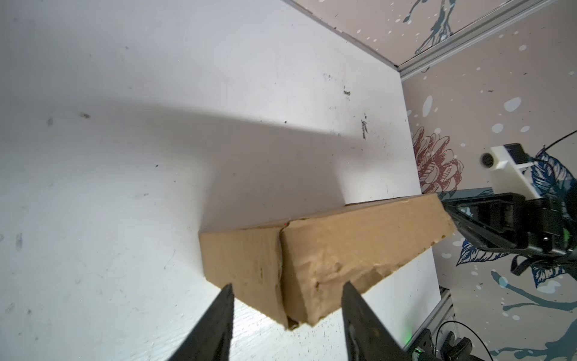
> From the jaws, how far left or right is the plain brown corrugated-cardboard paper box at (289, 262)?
0.1 inches to the right.
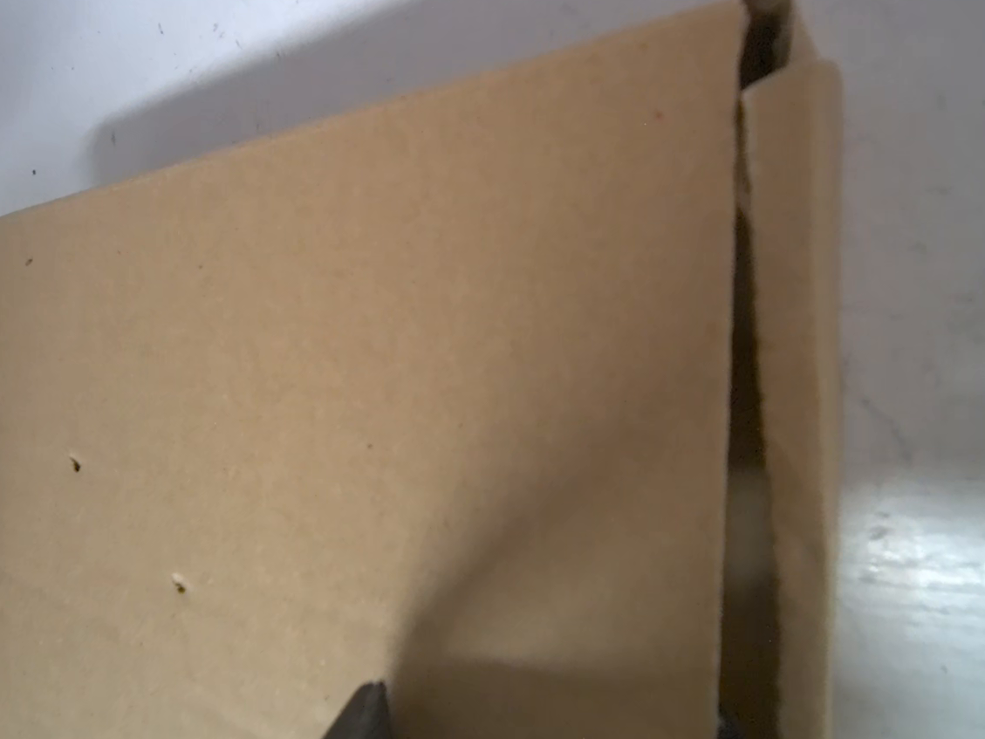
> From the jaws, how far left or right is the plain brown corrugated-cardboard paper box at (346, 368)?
1.2 inches to the left.
